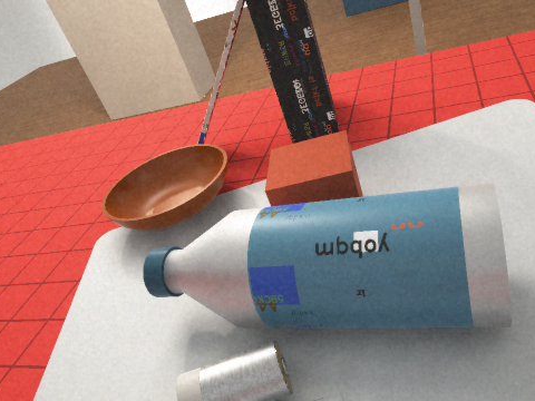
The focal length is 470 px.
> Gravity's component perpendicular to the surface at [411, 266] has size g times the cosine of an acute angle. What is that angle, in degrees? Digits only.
54
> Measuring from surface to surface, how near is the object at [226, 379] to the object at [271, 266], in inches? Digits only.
0.4
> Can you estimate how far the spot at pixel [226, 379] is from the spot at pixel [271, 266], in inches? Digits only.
2.2
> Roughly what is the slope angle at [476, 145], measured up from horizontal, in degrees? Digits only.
0
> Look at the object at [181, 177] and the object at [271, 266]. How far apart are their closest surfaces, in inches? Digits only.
2.5
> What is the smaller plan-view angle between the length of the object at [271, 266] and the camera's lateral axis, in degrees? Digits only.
16
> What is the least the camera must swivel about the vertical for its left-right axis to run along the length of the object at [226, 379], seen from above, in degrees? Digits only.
9
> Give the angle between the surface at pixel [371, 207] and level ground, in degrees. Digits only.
2
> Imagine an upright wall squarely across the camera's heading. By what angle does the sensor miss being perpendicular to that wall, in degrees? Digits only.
59
